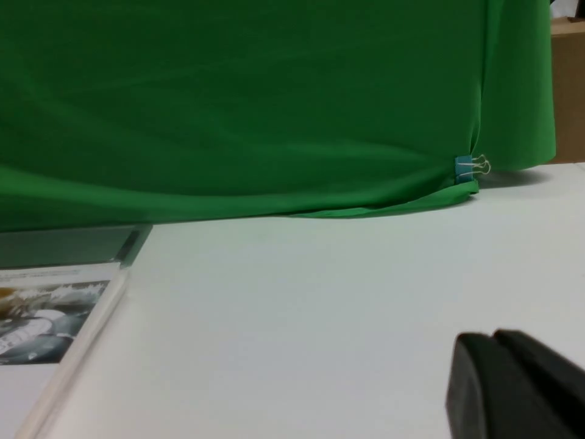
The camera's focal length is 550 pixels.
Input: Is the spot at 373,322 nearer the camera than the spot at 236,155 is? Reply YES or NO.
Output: YES
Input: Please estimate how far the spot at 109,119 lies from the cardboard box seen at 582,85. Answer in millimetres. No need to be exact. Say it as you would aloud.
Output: Five hundred forty-nine millimetres
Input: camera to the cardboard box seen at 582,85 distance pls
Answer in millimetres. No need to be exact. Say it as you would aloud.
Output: Six hundred fifty-seven millimetres
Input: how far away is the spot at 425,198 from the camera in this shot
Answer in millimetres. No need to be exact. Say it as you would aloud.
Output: Six hundred eighteen millimetres
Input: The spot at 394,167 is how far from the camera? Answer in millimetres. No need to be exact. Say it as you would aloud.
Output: Six hundred twenty-four millimetres
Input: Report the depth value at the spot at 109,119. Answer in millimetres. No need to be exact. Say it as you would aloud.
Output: Six hundred twenty-five millimetres
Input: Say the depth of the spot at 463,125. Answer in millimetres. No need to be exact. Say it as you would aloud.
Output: Six hundred one millimetres
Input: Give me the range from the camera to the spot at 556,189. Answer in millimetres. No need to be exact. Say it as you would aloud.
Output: Six hundred thirty-two millimetres
